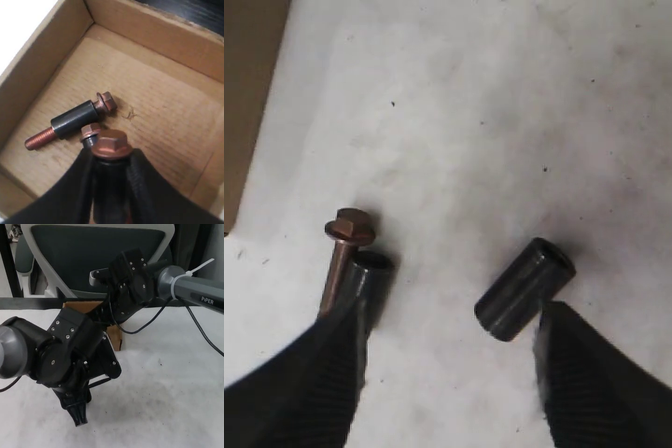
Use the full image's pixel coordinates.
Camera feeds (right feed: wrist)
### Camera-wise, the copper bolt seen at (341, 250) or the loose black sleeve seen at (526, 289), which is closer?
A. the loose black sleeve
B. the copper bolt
A

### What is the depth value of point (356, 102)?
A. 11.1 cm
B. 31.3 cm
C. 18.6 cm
C

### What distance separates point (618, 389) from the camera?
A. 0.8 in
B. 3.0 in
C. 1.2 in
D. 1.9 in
B

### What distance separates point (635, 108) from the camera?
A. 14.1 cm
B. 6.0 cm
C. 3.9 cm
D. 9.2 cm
A

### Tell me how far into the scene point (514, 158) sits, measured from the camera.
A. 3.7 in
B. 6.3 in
B

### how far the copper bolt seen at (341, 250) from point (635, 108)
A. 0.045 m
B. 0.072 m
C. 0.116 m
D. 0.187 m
C

